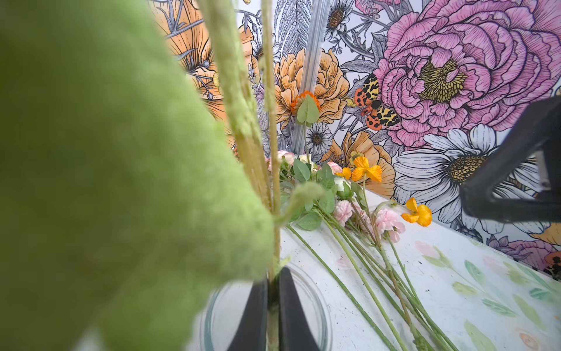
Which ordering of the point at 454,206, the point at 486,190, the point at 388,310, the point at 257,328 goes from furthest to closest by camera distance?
the point at 454,206
the point at 388,310
the point at 486,190
the point at 257,328

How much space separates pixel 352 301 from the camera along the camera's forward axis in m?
0.313

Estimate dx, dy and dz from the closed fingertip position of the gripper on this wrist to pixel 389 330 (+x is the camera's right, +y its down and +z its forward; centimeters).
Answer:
(16.6, 16.8, 19.0)

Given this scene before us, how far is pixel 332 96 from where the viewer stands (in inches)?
26.83

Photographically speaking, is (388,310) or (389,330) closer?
(389,330)

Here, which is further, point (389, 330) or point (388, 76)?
point (388, 76)

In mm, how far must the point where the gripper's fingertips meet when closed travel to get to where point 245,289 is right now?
253

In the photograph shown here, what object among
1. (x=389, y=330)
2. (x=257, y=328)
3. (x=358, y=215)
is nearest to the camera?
(x=257, y=328)

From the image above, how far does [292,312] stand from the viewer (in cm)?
6.7

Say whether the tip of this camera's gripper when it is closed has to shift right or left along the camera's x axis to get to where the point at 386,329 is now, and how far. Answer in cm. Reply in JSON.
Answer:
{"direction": "right", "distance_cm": 16.3}

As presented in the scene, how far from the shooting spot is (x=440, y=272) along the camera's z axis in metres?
0.378

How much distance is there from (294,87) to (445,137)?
0.459 meters

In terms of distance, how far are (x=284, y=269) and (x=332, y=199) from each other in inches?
14.73

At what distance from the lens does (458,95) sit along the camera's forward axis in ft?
1.546

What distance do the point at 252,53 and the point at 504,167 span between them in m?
0.537

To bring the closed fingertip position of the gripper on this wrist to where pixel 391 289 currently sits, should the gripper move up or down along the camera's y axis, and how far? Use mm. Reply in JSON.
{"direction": "down", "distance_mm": 137}

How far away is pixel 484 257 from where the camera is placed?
42.1cm

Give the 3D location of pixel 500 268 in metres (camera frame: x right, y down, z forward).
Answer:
(0.462, 0.187, 0.402)

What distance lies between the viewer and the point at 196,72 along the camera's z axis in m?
0.428

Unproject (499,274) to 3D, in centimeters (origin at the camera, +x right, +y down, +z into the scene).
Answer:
(44.4, 19.2, 38.8)

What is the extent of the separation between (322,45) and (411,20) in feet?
0.822

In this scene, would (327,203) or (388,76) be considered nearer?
(327,203)

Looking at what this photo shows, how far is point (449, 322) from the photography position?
0.303 metres

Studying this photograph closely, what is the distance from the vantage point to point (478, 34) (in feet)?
1.396

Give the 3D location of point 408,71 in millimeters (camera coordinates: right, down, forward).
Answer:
(357, -245, 522)

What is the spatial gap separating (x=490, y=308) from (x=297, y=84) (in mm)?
682

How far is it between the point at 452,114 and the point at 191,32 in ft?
2.062
